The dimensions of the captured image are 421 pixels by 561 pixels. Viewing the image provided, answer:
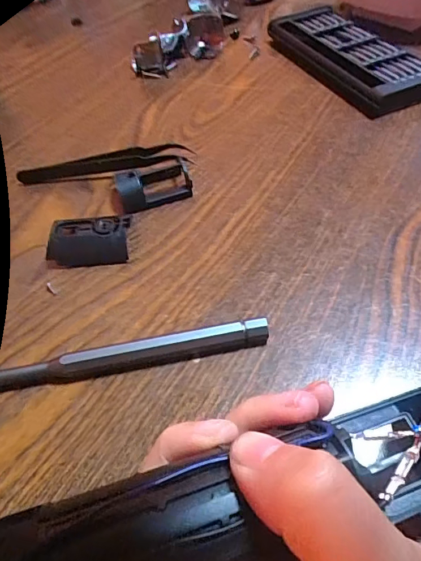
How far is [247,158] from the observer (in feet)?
0.947

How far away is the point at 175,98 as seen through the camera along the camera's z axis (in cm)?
33.9

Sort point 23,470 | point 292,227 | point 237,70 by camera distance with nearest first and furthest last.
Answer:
point 23,470
point 292,227
point 237,70

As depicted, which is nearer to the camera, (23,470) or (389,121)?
(23,470)

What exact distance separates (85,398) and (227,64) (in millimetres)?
300

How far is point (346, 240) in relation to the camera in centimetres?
23.7

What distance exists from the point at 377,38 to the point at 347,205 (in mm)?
200

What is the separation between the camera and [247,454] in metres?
0.101

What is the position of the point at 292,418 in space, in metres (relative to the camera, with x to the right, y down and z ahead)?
(0.022, 0.037, 0.117)

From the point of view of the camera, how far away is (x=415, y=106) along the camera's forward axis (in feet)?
1.027

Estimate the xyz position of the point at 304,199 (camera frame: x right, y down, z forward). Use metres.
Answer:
(0.056, -0.048, 0.260)

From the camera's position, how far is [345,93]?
32.7 cm

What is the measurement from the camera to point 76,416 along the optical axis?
0.183 m

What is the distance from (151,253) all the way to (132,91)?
0.605 feet

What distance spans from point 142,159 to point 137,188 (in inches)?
1.09

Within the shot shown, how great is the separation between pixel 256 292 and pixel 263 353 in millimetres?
35

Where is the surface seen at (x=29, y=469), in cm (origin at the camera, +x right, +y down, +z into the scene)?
(-7.0, 7.4, 17.1)

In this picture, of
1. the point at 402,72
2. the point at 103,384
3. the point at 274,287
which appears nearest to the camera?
the point at 103,384

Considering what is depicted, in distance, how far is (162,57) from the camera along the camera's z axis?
376 mm

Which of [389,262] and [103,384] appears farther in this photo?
[389,262]

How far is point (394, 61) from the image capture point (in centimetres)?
33.2

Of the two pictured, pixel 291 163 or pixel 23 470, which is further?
pixel 291 163

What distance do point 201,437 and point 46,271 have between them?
0.153 metres
